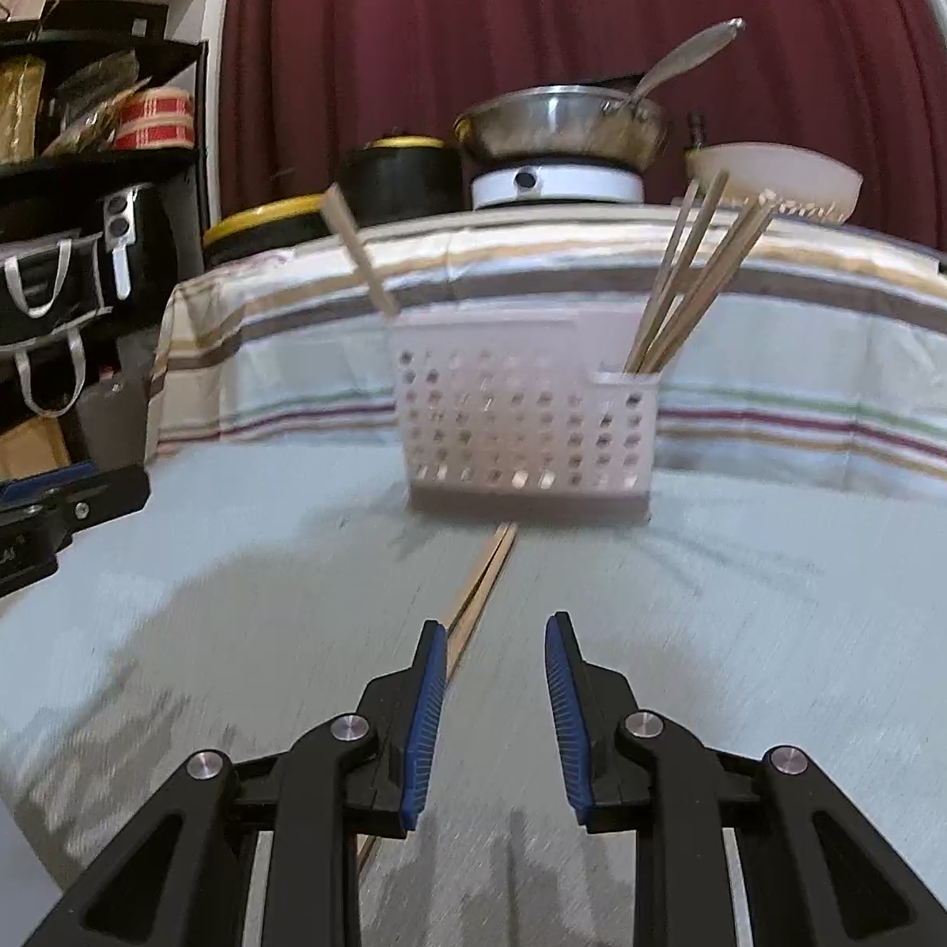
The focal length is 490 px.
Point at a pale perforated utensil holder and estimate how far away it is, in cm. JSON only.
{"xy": [518, 407], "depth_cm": 31.1}
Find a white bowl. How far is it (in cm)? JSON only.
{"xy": [812, 186], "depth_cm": 36.6}
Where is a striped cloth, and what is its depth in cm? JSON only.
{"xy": [843, 365], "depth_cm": 38.1}
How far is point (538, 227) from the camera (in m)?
0.48
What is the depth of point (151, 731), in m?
0.18
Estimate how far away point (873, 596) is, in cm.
23.6
